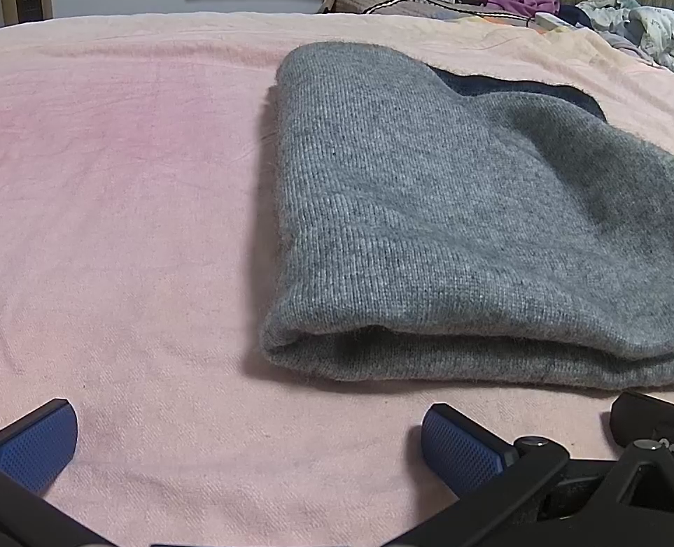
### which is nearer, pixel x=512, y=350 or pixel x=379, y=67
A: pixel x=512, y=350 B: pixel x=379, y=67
A: pixel x=512, y=350

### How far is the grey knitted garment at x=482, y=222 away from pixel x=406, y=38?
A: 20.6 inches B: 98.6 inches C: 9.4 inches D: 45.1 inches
A: 20.6 inches

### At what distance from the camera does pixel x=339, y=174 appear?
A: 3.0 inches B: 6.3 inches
B: 6.3 inches

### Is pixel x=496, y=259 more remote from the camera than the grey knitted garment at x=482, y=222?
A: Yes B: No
B: No

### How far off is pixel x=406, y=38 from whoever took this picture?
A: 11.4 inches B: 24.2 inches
B: 24.2 inches

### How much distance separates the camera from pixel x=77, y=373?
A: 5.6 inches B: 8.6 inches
A: 5.6 inches

